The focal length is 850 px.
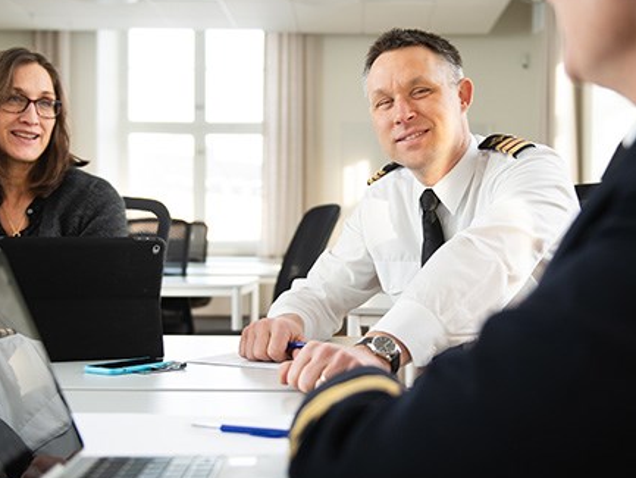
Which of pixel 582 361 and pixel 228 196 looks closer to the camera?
pixel 582 361

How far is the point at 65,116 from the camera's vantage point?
2290 millimetres

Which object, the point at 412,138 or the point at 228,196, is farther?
the point at 228,196

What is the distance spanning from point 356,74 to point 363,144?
0.71 metres

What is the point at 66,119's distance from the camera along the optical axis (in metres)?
2.32

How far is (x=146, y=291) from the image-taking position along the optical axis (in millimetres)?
1490

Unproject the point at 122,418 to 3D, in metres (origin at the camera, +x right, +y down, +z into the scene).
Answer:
(-0.25, 0.23, 1.10)

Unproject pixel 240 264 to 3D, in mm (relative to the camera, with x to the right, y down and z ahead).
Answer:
(-598, 193, 6570)

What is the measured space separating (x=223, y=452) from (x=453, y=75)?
1466mm

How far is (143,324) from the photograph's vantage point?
1.53 m

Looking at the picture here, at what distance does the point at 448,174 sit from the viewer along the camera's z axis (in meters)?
2.10

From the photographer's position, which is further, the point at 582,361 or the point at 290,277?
the point at 290,277

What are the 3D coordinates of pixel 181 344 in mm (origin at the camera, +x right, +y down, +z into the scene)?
(-290, 225, 1819)

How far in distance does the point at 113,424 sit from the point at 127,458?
0.82 ft

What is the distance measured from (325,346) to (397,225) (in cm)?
97

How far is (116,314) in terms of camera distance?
151 centimetres

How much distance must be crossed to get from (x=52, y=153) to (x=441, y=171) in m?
1.01

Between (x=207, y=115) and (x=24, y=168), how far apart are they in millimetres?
6663

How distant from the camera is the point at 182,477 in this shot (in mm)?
748

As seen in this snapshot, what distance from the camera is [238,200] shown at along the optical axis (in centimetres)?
882

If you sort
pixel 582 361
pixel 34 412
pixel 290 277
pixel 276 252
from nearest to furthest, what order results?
pixel 582 361 < pixel 34 412 < pixel 290 277 < pixel 276 252

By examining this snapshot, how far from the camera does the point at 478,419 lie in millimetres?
529

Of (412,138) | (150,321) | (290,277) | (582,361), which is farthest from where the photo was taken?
(290,277)
